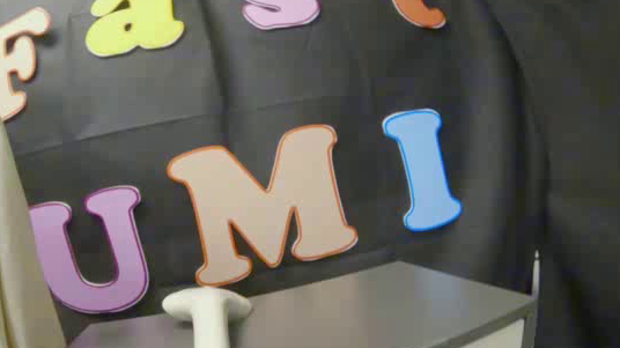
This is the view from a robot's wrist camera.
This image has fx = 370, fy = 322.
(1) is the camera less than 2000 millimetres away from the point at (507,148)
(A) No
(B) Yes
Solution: (B)
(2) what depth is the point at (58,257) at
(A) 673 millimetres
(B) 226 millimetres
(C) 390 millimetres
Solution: (A)
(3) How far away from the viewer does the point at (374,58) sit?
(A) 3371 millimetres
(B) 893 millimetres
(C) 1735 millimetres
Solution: (B)
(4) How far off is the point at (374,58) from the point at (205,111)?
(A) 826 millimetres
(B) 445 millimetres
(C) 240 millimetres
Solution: (B)
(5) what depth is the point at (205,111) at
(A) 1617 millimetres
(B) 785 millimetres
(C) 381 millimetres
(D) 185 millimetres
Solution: (B)
